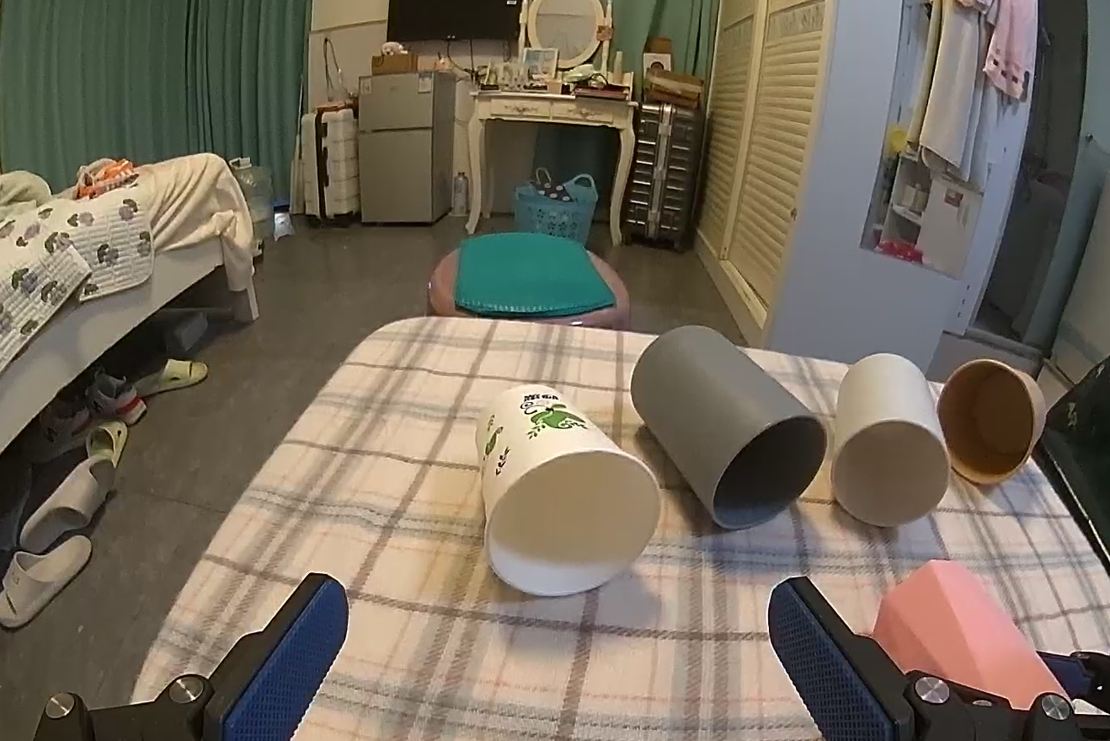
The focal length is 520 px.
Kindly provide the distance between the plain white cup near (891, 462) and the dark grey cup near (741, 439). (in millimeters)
101 mm.
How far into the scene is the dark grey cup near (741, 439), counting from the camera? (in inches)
8.5 in.
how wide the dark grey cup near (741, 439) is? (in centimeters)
6.5 cm.
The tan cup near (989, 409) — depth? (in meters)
0.325 m.
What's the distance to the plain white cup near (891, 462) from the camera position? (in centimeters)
23.5 cm.
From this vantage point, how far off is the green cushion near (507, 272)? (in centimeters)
63.9 cm.
